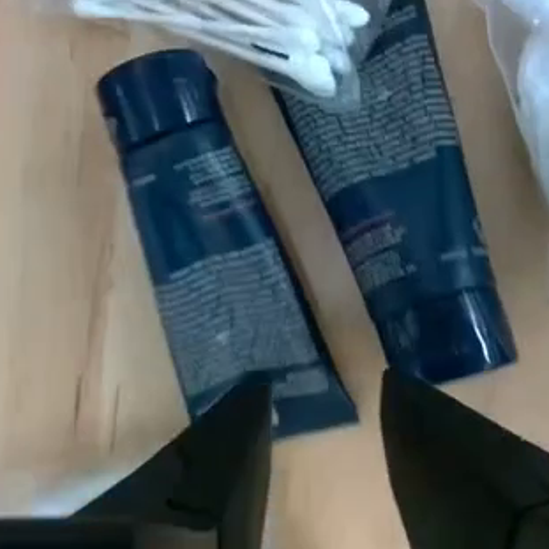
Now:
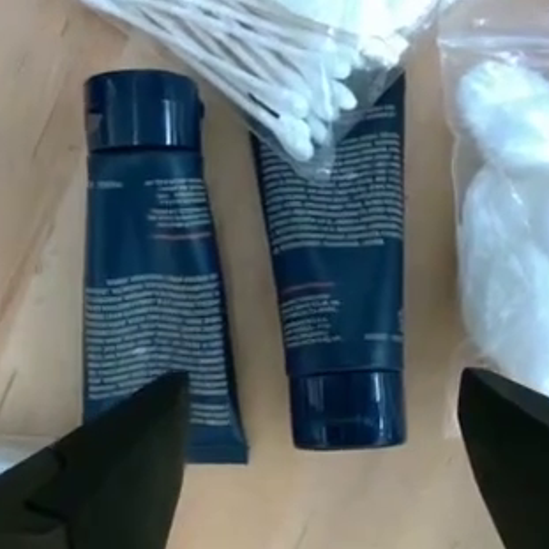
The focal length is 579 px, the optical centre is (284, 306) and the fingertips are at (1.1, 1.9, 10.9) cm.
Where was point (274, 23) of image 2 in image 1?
out of view
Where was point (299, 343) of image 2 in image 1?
[373, 285]
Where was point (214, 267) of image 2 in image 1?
[270, 232]
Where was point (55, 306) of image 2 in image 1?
[135, 316]
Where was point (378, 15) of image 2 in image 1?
out of view
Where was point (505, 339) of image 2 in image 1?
out of view
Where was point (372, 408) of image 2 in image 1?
[470, 331]
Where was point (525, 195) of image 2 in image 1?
out of view
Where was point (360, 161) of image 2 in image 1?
[391, 76]
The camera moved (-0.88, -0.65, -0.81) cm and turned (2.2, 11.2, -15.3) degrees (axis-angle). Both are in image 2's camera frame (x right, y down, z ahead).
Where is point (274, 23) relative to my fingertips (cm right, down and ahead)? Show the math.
Same point in image 1: out of view, so can't triangulate
Depth ≈ 13.9 cm
Right of the camera = (x − centre x) × depth ÷ focal length = (274 − 284) × 13.9 ÷ 579 = -0.2 cm
Down from the camera = (y − centre y) × depth ÷ focal length = (23 − 306) × 13.9 ÷ 579 = -6.8 cm
From the fingertips = (right, down, depth) − fingertips = (-0.2, -6.8, 13.9) − (1.1, 1.9, 10.9) = (-1.3, -8.7, 3.0) cm
If I closed now, would that point be between the fingertips? no
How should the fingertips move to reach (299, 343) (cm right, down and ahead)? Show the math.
Same point in image 1: (373, 285)
Lens distortion: small
Corrected for the turn = (373, 285) rotated by (-2.2, -11.2, 15.3) degrees = (260, 316)
Disparity in x = 260 − 299 = -39 px
Pixels from centre = 260 − 284 = -24 px
Depth = (focal length × move right − pixels from centre × move ahead) ÷ disparity = (579 × (-0.88) − (-24) × (-0.81)) ÷ (-39) = (-509.52 − 19.44) ÷ (-39) = -528.96 ÷ (-39) = 13.6 cm
Right of the camera = (x − centre x) × depth ÷ focal length = (299 − 284) × 13.6 ÷ 579 = 0.4 cm
Down from the camera = (y − centre y) × depth ÷ focal length = (343 − 306) × 13.6 ÷ 579 = 0.9 cm
From the fingertips = (right, down, depth) − fingertips = (0.4, 0.9, 13.6) − (1.1, 1.9, 10.9) = (-0.7, -1.0, 2.7) cm
If I closed now, would that point be between the fingertips? no
